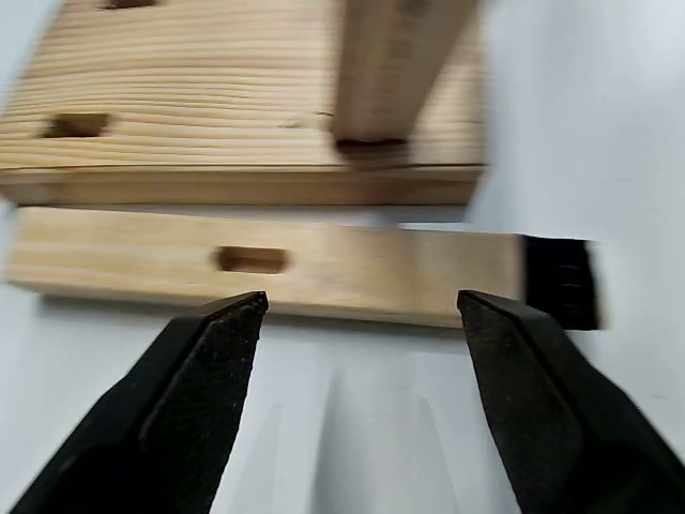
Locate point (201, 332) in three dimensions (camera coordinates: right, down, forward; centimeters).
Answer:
(-3.1, 1.1, 6.7)

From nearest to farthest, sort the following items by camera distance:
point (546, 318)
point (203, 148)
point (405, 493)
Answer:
point (546, 318)
point (405, 493)
point (203, 148)

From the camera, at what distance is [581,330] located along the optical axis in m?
0.122

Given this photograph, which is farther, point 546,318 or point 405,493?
point 405,493

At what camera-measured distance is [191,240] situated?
5.68 inches

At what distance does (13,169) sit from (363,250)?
0.583ft

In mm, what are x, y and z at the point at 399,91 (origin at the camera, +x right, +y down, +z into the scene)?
(17, -66, 115)

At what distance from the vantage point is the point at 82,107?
166 mm

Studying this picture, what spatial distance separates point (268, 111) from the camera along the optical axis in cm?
15.5

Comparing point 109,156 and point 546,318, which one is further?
point 109,156

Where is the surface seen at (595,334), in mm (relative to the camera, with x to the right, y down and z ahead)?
(98, 23, 131)

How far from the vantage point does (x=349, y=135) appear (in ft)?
0.462

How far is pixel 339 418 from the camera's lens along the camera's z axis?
0.422 feet

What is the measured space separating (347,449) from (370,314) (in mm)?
52

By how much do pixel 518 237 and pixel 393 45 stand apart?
0.275ft

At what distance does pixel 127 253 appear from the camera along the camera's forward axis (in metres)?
0.143

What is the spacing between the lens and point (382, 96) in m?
0.118

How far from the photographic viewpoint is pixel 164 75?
16.7cm

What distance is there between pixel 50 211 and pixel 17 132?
0.056 meters

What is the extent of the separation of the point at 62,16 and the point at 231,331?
25.2 centimetres

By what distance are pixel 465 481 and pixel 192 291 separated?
129mm

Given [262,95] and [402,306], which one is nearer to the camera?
[402,306]

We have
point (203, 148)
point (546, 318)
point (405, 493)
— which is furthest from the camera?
point (203, 148)
